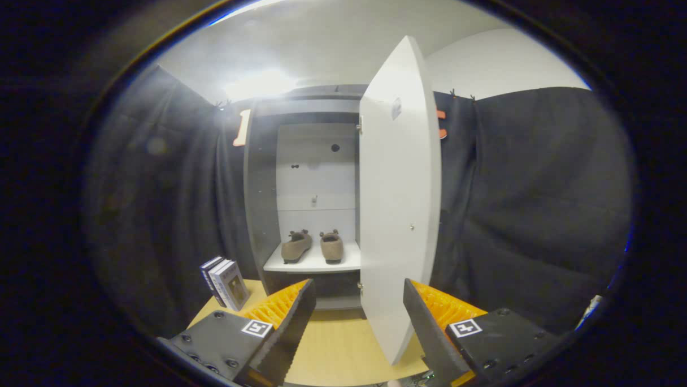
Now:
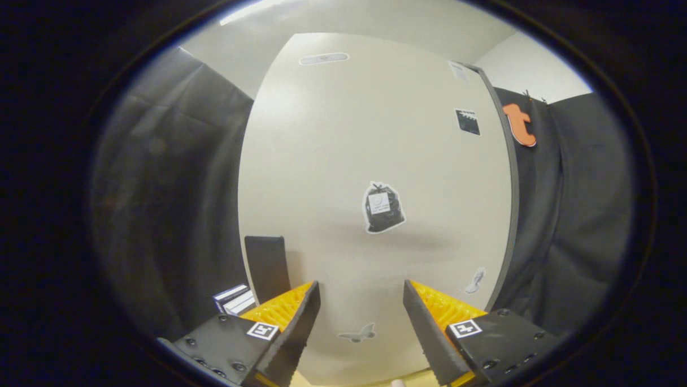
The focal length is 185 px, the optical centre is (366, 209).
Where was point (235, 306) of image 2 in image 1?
[218, 269]
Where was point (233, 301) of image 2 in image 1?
[216, 266]
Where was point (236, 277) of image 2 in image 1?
[214, 252]
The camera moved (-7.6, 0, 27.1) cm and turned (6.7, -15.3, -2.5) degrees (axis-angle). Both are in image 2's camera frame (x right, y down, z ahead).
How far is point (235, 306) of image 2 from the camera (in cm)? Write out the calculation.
In image 1: (218, 269)
Lens distortion: too large to triangulate
Depth by eye ≈ 35.9 cm
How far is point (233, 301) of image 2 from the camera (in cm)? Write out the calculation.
In image 1: (216, 266)
Lens distortion: too large to triangulate
Depth by eye ≈ 37.8 cm
